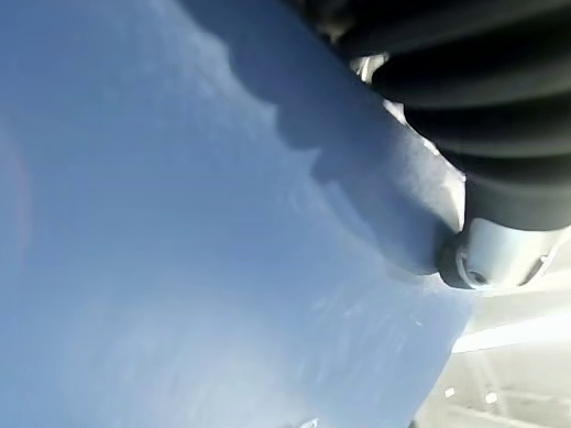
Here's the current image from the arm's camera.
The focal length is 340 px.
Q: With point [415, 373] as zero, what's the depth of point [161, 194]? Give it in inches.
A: about -2.0 inches
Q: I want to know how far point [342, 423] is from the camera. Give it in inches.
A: about 4.4 inches
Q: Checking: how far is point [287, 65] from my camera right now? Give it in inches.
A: about 3.0 inches
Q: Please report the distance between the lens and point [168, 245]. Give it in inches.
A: about 2.9 inches
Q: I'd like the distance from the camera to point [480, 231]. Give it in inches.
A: about 3.2 inches
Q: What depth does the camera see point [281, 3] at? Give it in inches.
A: about 2.8 inches
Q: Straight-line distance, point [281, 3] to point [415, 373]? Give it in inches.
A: about 4.9 inches
